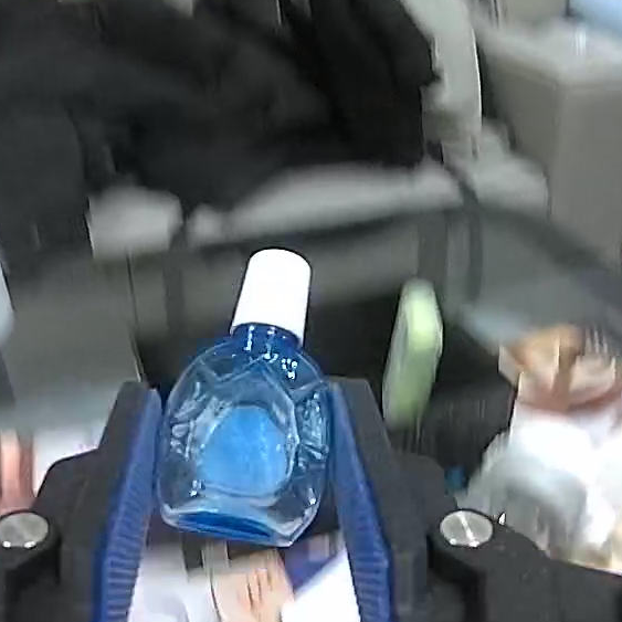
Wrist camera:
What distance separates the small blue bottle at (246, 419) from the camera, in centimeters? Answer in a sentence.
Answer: The estimated depth of the small blue bottle at (246, 419) from the camera is 10.5 centimeters.
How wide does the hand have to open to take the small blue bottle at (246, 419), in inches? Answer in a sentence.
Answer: Width-wise, the small blue bottle at (246, 419) comes in at 1.0 inches.
